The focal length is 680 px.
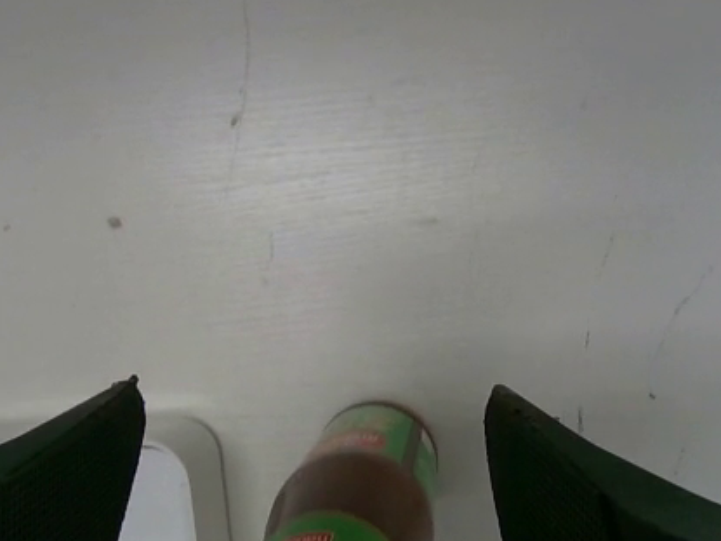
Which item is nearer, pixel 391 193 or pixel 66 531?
pixel 66 531

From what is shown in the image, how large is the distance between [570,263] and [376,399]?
10.3 centimetres

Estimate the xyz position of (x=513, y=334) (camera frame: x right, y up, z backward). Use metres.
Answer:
(0.066, -0.028, -0.296)

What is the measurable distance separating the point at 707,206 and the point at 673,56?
0.205 feet

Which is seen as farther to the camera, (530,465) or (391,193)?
(391,193)

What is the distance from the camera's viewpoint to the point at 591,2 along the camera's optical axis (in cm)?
29.0

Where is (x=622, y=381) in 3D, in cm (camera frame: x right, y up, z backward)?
(11.2, -4.8, -29.0)

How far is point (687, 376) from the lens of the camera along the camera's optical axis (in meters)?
0.287

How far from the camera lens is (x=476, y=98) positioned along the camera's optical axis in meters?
0.296

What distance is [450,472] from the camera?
0.984 ft

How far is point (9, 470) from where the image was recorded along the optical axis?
0.300 feet

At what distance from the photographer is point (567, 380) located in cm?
29.3

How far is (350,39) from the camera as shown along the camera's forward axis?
0.991 feet

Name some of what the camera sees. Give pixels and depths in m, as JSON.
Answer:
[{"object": "white tray", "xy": [204, 456], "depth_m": 0.292}]

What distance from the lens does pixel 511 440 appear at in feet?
0.407

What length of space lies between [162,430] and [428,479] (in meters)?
0.117

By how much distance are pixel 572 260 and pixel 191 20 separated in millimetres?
198

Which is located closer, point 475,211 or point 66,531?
point 66,531
